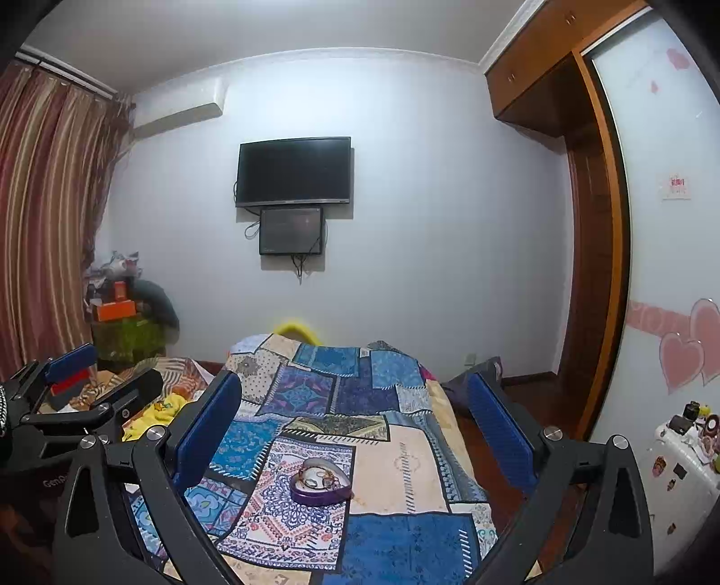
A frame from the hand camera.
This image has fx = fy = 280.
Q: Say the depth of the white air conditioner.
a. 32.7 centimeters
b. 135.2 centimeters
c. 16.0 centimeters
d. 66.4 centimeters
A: b.
